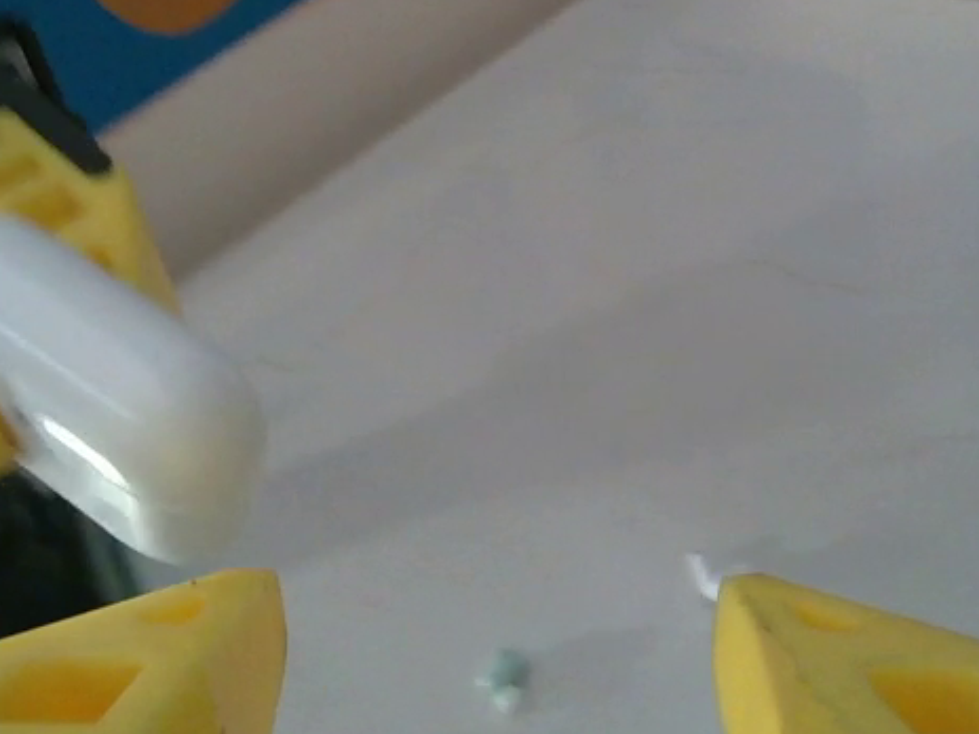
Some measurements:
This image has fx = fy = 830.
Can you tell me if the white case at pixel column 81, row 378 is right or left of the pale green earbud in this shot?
Left.
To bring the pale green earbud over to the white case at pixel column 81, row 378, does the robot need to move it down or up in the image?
Up.
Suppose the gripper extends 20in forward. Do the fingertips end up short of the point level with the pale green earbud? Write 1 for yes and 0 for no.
0
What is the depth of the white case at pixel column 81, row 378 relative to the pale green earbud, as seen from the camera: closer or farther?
Closer.
